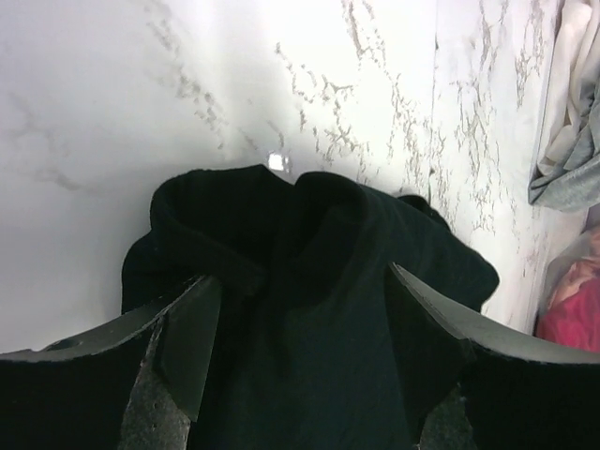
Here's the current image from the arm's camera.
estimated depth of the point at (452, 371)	7.9 centimetres.
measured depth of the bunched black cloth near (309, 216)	17.3 centimetres.
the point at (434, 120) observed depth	25.6 centimetres.
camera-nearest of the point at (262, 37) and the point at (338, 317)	The point at (262, 37).
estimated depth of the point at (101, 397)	6.2 centimetres.
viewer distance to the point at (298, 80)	17.3 centimetres.
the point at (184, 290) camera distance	11.2 centimetres.
